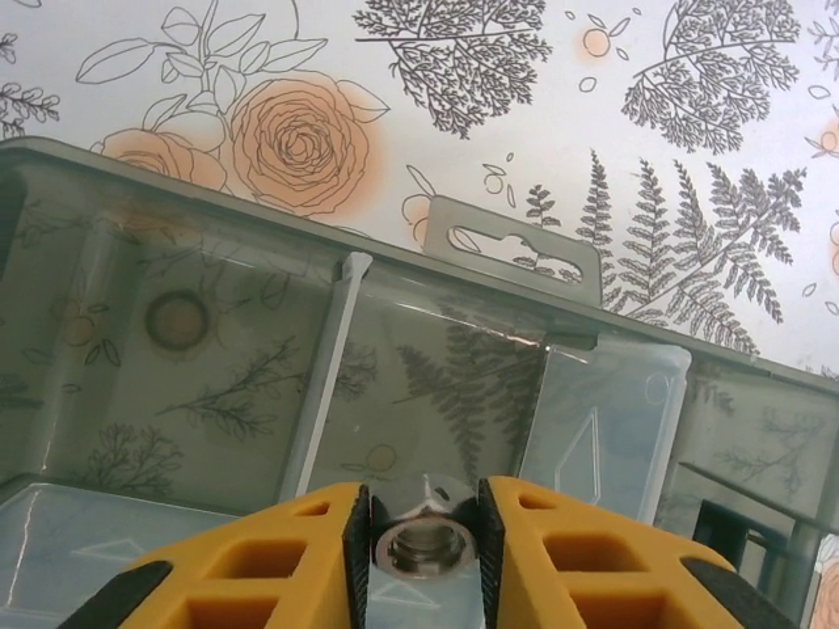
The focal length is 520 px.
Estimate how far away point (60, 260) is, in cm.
12.8
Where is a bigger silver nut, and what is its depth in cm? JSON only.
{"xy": [424, 516], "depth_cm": 8.7}
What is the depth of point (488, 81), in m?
0.154
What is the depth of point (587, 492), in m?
0.120
